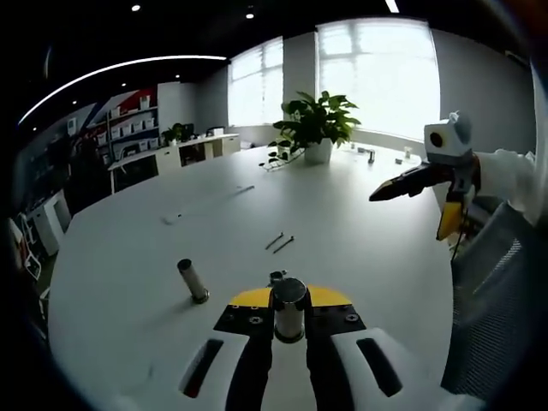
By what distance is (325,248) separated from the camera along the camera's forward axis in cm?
30.4

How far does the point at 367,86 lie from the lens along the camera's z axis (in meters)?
1.818

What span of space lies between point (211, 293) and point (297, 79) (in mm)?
3034

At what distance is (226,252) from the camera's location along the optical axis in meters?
0.296

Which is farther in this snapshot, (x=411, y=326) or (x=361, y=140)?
(x=361, y=140)

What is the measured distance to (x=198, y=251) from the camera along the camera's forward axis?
29.4 centimetres

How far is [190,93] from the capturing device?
3.999m

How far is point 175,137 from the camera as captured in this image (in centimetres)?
257.8

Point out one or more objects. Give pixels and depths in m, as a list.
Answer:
- metal pin [290, 311]: 0.098 m

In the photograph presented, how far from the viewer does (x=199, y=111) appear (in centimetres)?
436.9

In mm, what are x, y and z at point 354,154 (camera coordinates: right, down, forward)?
(453, -362, 1108)

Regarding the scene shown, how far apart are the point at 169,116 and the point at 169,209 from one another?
5.112 metres

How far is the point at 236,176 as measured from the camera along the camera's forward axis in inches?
26.54

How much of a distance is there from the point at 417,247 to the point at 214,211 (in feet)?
1.523

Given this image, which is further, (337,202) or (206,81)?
(206,81)

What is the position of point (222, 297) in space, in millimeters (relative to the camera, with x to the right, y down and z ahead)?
(-85, 118, 212)

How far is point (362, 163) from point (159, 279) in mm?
973

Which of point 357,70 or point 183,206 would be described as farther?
point 357,70
